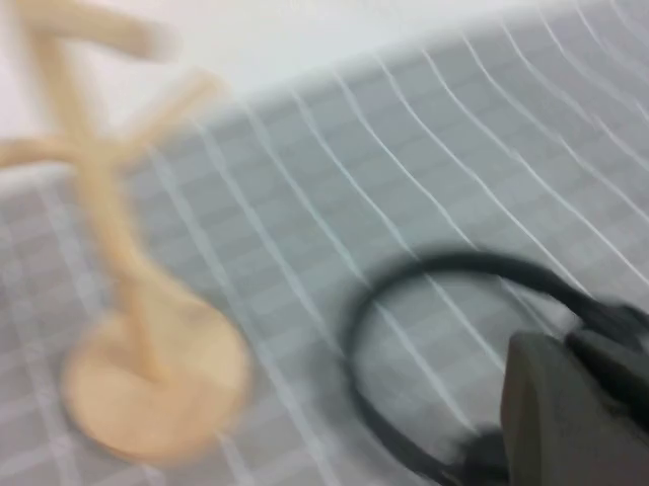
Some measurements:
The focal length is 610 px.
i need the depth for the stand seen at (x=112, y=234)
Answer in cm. 31.6 centimetres
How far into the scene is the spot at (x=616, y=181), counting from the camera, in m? 0.544 metres
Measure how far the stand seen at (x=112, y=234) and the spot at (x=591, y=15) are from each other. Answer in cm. 65.9 centimetres
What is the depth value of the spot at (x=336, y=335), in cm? 45.0 centimetres
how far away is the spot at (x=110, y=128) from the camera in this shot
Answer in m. 0.576 metres
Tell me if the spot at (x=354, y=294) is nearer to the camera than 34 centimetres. nope
